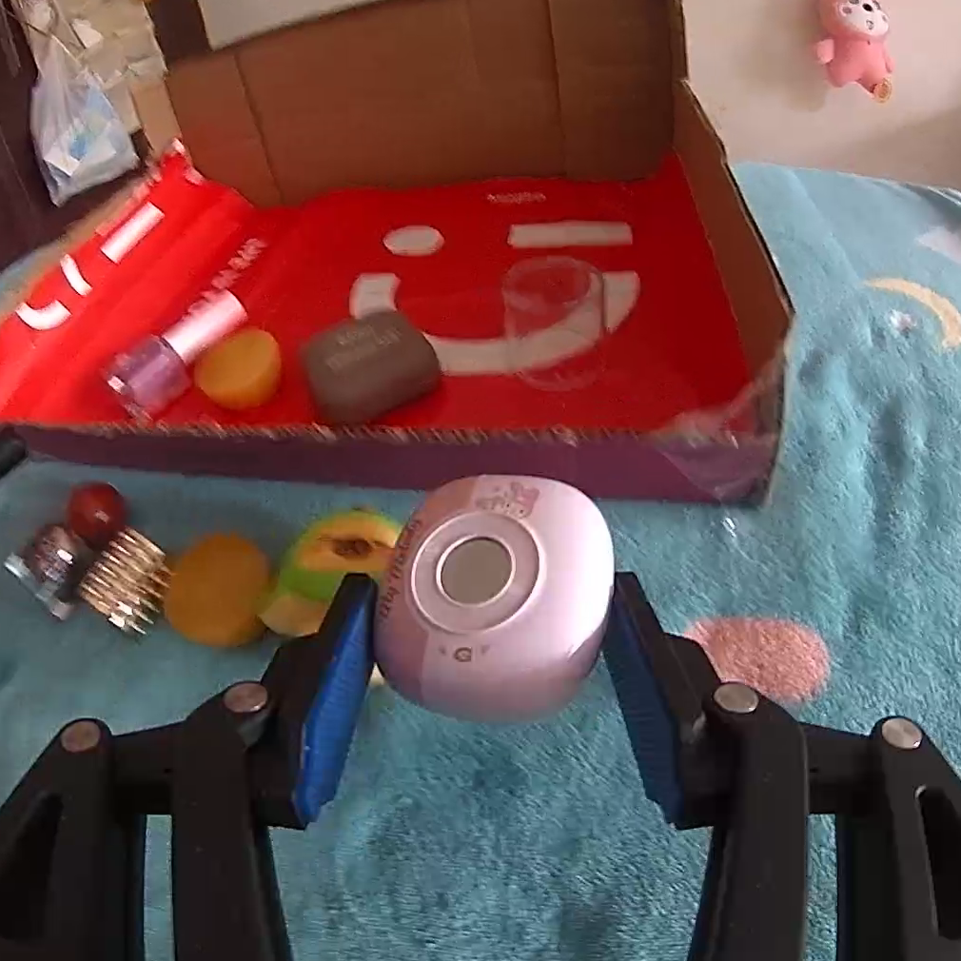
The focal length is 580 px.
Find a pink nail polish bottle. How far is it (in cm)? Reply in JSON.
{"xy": [178, 351], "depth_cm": 24.5}
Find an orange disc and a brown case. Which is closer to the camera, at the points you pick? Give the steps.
Orange disc: at (216, 589), depth ≈ 15.5 cm
Brown case: at (373, 375), depth ≈ 20.6 cm
Depths: 15.5 < 20.6
Closer: orange disc
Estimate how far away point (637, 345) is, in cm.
22.4
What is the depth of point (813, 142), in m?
0.95
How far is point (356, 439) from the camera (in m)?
0.15
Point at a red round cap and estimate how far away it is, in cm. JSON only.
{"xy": [98, 507], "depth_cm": 18.2}
